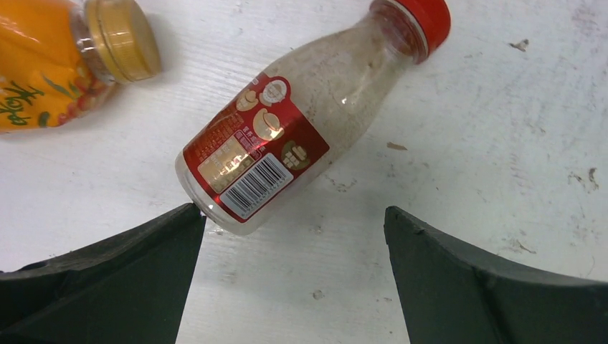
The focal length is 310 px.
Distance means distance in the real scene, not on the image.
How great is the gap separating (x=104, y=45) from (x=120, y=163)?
7.6 cm

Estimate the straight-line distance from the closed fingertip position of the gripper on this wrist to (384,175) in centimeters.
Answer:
7.4

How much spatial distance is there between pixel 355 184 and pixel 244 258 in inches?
3.42

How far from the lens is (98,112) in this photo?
186 mm

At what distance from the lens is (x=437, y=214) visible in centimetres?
19.9

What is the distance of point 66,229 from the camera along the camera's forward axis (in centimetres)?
19.9

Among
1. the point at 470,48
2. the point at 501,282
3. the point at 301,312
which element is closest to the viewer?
the point at 501,282

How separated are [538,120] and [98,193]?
0.913 feet

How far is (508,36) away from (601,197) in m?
0.120

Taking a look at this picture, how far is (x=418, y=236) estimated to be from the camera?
0.105 metres

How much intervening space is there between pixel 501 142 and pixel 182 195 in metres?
0.202

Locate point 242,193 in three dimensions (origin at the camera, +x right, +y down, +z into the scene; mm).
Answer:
(-26, 8, 136)

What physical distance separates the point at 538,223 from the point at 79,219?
29.8 centimetres

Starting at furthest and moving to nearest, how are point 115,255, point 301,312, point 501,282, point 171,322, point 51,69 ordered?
point 301,312 → point 51,69 → point 171,322 → point 115,255 → point 501,282

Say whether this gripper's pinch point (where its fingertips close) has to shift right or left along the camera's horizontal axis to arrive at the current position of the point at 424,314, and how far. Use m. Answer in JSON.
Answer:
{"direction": "right", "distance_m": 0.045}

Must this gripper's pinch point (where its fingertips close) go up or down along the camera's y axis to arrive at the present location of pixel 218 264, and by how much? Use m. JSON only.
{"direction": "down", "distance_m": 0.042}

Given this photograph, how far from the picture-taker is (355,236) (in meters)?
0.201

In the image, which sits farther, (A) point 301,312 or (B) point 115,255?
(A) point 301,312

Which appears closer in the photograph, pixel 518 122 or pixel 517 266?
pixel 517 266

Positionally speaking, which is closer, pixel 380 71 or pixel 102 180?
pixel 380 71

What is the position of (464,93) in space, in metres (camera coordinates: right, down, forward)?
(0.098, -0.050, 0.185)

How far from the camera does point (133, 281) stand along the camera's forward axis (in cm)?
9.0

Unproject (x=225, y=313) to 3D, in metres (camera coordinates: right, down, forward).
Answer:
(-0.052, 0.094, 0.210)

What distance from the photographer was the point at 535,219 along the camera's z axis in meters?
0.199

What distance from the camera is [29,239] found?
0.658ft

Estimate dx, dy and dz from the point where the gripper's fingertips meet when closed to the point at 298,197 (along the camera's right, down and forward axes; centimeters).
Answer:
(0.3, -0.3, 4.7)

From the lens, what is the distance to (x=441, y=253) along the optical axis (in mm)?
88
